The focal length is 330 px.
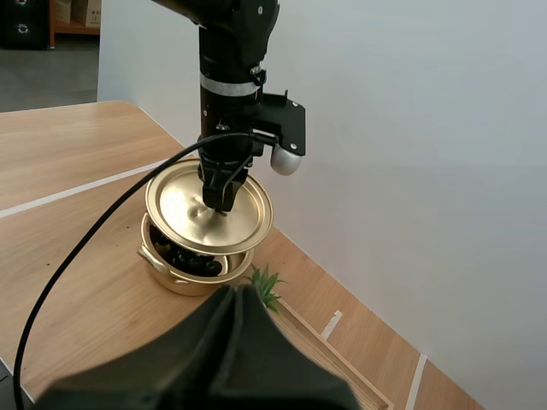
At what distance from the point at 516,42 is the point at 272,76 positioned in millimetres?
337

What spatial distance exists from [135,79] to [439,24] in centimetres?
62.5

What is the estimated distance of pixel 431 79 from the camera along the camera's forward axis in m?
0.433

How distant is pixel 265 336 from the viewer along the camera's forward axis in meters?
0.076

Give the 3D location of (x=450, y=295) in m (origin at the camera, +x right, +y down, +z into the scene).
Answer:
(0.281, 0.141, 0.528)

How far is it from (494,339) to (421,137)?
0.340 meters

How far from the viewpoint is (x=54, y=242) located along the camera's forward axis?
45.6 centimetres

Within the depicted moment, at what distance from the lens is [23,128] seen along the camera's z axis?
57.8 centimetres

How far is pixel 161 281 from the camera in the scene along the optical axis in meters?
0.463

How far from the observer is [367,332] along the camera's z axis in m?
0.579

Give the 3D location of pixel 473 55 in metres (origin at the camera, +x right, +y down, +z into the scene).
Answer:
(0.240, -0.187, 0.399)

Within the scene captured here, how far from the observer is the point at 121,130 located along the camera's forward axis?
69.1 centimetres

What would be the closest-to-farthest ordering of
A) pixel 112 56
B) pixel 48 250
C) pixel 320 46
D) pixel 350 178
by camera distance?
pixel 48 250, pixel 320 46, pixel 350 178, pixel 112 56

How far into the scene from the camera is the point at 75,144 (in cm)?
60.3

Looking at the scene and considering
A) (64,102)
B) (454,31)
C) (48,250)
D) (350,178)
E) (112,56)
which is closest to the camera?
(454,31)

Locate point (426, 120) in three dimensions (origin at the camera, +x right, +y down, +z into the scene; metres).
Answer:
(0.208, -0.121, 0.454)

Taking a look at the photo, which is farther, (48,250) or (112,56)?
(112,56)

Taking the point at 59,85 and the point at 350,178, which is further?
the point at 59,85

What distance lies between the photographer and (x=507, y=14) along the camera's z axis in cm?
36.9

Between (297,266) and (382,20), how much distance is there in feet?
1.375

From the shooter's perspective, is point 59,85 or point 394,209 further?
point 59,85

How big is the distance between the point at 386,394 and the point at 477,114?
42.5cm

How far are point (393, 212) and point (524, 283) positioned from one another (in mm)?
201
